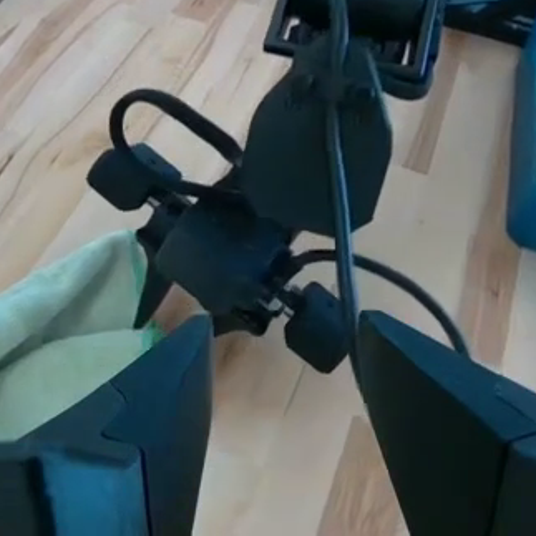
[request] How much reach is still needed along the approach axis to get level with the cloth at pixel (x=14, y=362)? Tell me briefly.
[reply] 21.0 centimetres.
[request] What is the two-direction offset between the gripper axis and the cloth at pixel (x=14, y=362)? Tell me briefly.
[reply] Shift 15.7 centimetres to the left and 14.1 centimetres down.
